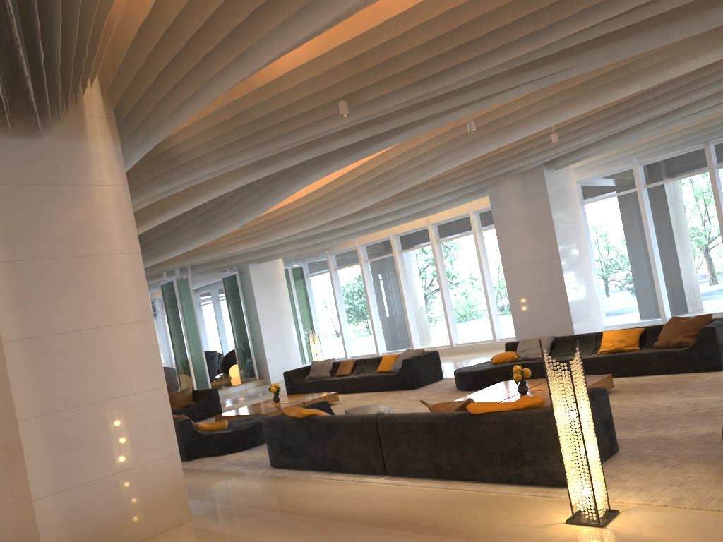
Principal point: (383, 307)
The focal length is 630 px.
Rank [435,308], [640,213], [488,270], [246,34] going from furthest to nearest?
[435,308] > [488,270] > [640,213] > [246,34]

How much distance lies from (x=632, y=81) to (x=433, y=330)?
10.6 meters

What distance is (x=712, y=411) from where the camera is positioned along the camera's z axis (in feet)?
19.7

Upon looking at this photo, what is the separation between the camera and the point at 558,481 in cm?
465

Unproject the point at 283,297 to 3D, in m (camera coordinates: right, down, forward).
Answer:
(-3.00, -0.29, 18.85)

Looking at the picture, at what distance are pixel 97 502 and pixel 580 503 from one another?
3.83m

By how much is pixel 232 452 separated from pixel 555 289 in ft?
21.5

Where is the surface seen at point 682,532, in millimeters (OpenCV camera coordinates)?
(1717, 1294, 3594)

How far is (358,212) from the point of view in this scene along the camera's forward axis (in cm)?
1332

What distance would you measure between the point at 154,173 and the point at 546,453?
5.64 metres

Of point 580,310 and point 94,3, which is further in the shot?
point 580,310

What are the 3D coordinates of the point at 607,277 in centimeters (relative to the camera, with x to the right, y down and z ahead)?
(492, -65, 1372)

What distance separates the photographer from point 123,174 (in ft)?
18.8

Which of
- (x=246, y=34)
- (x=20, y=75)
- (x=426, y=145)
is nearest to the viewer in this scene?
(x=246, y=34)

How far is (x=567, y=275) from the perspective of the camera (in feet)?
38.2

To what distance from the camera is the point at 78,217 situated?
5381 mm

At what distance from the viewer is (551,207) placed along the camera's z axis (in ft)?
37.9

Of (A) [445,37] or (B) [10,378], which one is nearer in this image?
(B) [10,378]

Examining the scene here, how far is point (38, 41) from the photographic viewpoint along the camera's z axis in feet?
13.5

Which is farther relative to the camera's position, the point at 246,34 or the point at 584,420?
the point at 246,34

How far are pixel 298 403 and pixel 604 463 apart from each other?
6601mm

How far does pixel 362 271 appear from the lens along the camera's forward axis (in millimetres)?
18460

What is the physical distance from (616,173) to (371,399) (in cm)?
716
